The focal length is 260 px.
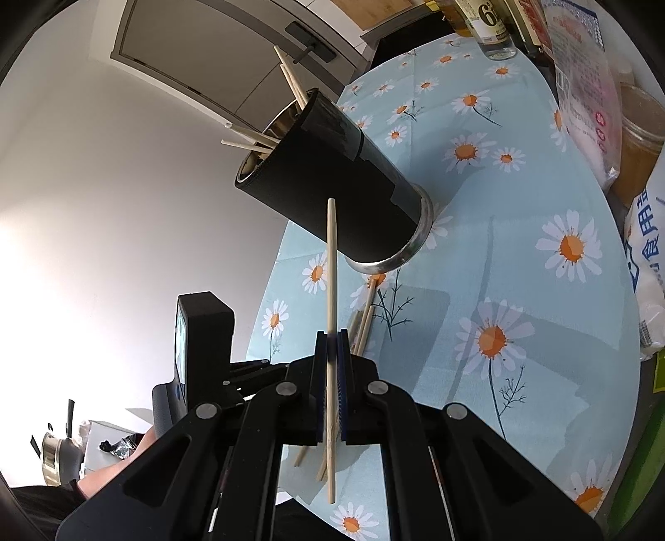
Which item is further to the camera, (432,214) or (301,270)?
(301,270)

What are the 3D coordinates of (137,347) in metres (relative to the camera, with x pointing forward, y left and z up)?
(1.016, 1.006, -0.371)

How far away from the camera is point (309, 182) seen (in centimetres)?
17.2

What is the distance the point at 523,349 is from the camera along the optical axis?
0.14 metres

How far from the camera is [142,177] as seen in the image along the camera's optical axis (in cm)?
104.8

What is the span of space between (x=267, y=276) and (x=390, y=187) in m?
1.48

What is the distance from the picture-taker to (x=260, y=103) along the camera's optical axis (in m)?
1.21

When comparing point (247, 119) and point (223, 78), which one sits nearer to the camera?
point (223, 78)

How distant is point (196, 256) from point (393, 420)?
1442mm

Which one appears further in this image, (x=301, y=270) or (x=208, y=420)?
(x=301, y=270)

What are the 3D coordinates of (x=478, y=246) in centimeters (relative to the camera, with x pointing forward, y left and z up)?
(19.1, -12.7, 2.5)

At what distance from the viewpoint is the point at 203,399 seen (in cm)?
12.7

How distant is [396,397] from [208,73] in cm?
166.1

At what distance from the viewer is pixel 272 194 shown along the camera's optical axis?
18.2 centimetres

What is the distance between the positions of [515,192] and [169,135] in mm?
1662

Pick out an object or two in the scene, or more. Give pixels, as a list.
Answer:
- clear bottle (491,25)

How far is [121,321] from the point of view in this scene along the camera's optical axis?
97.0 cm

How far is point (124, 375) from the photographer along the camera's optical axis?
94.3 cm
